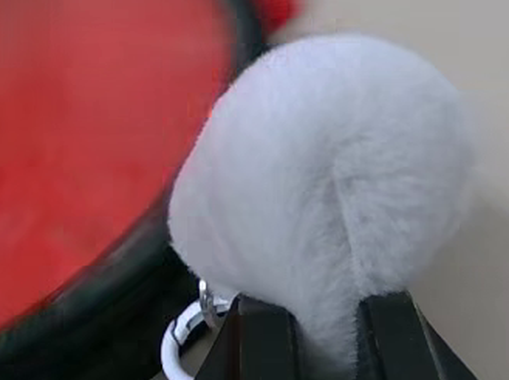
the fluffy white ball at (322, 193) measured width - 3.6 cm
